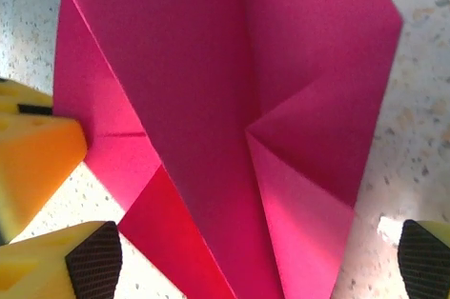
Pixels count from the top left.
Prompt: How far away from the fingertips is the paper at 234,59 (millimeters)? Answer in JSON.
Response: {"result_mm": 51}

